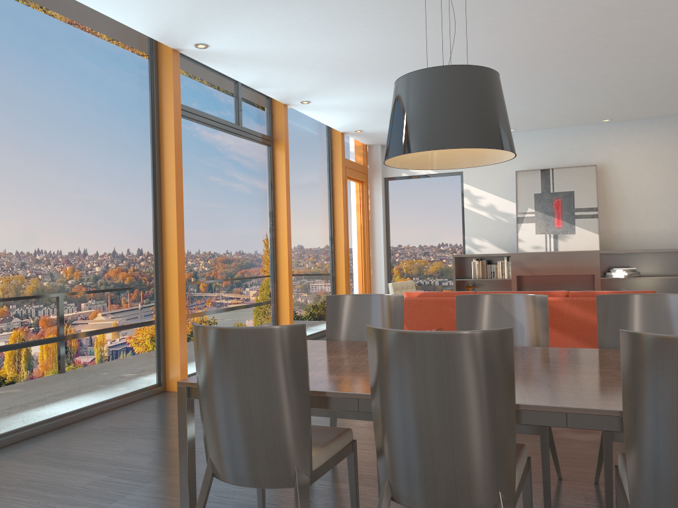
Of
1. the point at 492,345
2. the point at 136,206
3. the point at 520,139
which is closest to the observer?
the point at 492,345

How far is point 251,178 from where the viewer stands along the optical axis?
7030 mm

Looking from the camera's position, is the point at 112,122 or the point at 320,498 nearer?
the point at 320,498

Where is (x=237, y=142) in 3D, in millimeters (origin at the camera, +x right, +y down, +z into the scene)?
(-1168, -1223, 6748)

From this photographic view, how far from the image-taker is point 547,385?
2.10 meters

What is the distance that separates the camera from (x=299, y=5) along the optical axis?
14.9ft

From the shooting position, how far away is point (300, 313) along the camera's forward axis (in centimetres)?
814

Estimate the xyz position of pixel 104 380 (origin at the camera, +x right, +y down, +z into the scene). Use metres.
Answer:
(-1.90, 1.06, 4.75)

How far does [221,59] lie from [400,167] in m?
3.59

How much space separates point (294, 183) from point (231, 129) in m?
1.68

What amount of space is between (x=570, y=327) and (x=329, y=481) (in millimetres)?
2679

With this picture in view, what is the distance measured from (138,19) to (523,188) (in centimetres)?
662

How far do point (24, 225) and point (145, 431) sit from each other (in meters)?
1.67

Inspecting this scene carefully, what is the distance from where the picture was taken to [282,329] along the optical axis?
6.59ft

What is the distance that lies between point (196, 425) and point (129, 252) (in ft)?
5.52

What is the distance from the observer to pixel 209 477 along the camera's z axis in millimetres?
2195

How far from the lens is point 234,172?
6676mm

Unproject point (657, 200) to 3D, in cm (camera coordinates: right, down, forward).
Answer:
(482, -74, 887)

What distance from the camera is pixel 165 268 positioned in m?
5.41

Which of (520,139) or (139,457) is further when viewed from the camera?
(520,139)

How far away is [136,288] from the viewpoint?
16.8 ft

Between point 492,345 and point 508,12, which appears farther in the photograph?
point 508,12

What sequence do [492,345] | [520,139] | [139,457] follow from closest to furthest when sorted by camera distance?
[492,345], [139,457], [520,139]
